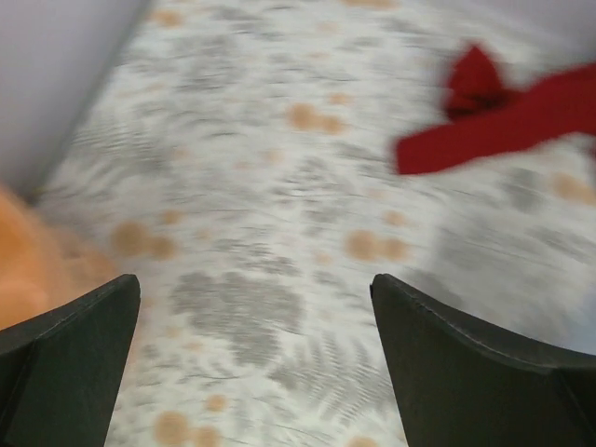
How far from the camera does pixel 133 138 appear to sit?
0.485 metres

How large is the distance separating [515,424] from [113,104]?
0.534 m

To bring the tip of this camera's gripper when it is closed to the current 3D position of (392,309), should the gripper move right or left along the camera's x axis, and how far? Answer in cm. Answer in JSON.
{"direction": "right", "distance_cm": 4.5}

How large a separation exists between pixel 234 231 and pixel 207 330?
0.392 ft

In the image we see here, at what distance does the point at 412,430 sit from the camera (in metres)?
0.117

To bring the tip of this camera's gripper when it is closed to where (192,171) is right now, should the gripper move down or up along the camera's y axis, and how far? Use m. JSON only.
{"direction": "up", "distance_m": 0.084}

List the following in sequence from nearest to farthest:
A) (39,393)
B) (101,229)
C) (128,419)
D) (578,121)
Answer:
(39,393) → (128,419) → (101,229) → (578,121)

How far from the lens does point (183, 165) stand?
1.597 feet

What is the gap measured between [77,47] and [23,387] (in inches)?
20.40

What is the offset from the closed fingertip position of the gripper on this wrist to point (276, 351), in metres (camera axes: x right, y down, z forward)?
(-0.011, 0.127, 0.310)

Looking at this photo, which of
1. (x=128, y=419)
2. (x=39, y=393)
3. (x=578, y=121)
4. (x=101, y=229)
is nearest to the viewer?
(x=39, y=393)

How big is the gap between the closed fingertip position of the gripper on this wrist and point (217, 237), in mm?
336

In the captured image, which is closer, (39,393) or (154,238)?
(39,393)

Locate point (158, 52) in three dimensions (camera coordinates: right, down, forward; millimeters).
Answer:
(-184, -225, 513)

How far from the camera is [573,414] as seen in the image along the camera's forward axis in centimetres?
5.9

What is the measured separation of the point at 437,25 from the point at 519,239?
12.33 inches

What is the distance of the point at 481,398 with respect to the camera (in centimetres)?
8.0

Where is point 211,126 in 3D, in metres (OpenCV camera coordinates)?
(-0.110, -0.124, 0.502)

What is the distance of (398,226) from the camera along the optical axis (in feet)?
1.669

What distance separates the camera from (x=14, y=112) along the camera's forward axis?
412 mm

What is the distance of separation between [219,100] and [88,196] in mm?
203

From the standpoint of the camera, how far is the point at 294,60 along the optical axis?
0.536 meters

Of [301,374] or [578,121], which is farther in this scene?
[578,121]

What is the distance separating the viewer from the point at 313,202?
1.639 feet

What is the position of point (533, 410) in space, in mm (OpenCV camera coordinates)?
(37, 30, 66)

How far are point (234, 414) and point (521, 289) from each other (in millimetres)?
379

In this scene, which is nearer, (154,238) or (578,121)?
(154,238)
